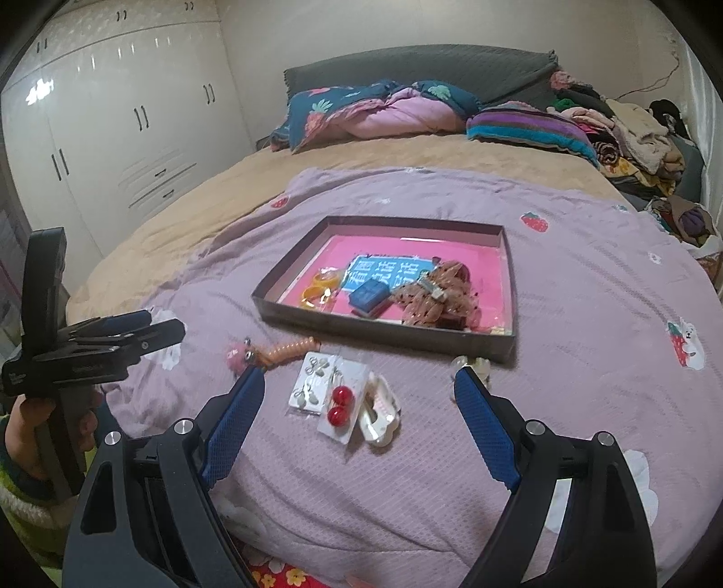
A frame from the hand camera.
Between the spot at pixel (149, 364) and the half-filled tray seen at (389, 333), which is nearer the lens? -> the half-filled tray seen at (389, 333)
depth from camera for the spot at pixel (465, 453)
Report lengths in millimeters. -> around 191 mm
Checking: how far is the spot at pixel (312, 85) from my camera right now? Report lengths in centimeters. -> around 176 cm
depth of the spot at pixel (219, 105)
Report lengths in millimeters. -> around 2002 mm
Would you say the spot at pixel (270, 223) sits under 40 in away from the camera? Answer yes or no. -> yes
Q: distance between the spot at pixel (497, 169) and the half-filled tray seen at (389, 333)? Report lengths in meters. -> around 0.70 m
